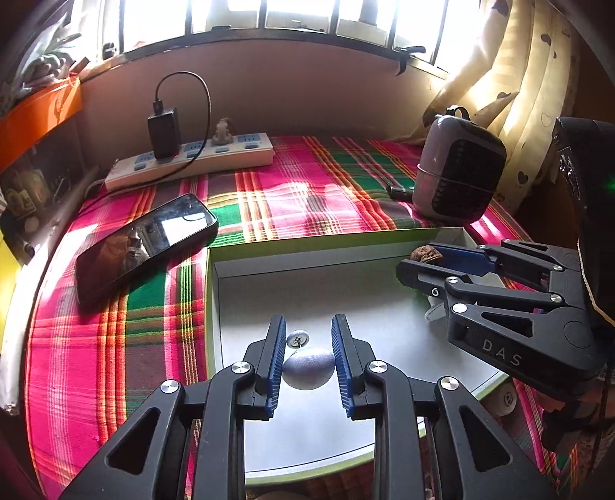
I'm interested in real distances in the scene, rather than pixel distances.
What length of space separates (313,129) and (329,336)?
1.424 feet

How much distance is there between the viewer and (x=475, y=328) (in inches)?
3.04

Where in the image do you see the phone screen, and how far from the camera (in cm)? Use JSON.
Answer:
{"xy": [146, 239], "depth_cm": 18.6}

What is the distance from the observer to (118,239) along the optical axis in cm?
18.1

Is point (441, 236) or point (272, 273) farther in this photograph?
point (441, 236)

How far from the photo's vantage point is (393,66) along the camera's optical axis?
36.4cm

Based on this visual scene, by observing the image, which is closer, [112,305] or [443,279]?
[443,279]

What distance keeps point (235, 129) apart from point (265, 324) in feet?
1.32

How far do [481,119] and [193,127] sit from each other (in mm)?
621

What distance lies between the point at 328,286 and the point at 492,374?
16.8cm

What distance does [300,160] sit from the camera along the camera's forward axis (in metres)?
0.33

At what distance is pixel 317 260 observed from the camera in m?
0.19

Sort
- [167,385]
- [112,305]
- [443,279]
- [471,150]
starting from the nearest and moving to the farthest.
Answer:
[167,385] → [443,279] → [112,305] → [471,150]

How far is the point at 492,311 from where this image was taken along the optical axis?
7.8 centimetres

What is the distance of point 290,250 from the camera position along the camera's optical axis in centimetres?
17.4

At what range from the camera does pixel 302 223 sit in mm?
230

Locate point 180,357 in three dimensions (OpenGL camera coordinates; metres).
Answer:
(-0.086, -0.066, -0.136)

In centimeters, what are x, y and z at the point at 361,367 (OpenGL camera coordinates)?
(1.9, -3.8, -7.7)
